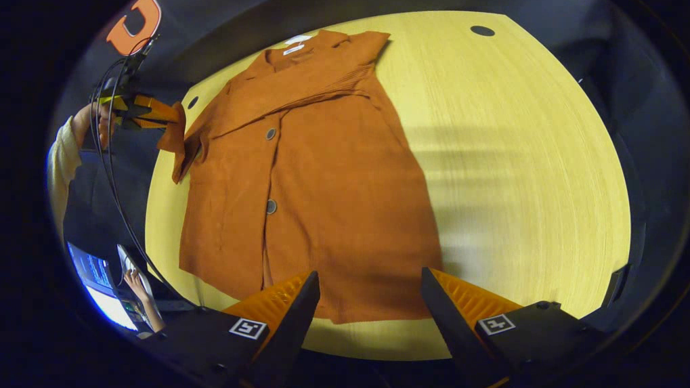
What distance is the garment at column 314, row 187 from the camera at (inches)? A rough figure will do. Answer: approximately 11 inches
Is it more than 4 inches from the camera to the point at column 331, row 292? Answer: yes
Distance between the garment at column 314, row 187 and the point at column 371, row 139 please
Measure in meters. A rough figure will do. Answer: approximately 0.10 meters
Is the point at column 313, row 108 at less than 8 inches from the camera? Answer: no
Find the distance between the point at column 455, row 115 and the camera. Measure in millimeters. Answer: approximately 248 millimeters
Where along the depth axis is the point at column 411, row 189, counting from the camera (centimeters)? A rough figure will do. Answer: approximately 24 centimeters
